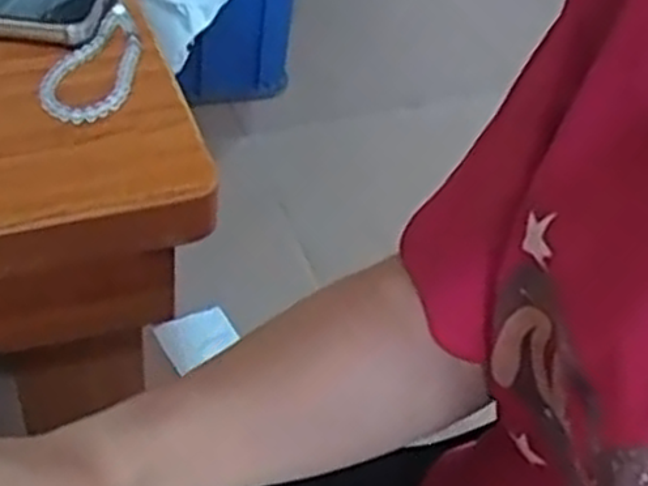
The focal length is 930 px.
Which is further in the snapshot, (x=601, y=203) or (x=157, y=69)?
(x=157, y=69)

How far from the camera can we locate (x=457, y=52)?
1778 mm

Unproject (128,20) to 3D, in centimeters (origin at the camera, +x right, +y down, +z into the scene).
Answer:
(-11.5, -13.2, 54.0)

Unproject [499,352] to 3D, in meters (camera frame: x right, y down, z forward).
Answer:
(0.060, 0.039, 0.341)

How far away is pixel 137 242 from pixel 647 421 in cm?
28.3

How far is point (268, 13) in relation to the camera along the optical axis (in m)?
1.354

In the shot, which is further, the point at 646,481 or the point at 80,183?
the point at 80,183

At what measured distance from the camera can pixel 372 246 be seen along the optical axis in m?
1.600

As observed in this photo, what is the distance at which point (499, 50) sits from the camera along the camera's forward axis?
5.983 feet

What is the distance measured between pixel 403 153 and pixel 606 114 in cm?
140.4

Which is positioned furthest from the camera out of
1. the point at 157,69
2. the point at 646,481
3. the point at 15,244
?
the point at 157,69

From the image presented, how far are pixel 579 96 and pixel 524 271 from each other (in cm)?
5.6

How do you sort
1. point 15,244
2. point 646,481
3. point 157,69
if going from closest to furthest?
point 646,481
point 15,244
point 157,69

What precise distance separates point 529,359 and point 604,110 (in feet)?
0.323

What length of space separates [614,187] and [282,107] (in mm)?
1299

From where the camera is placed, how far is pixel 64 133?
471 mm

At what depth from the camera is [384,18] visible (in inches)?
67.80

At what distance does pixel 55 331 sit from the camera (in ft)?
1.643

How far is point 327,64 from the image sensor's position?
5.267ft

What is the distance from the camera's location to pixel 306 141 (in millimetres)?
1552

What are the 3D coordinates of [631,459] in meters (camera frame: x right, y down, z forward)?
(0.073, 0.053, 0.238)

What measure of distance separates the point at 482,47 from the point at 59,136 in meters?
1.437
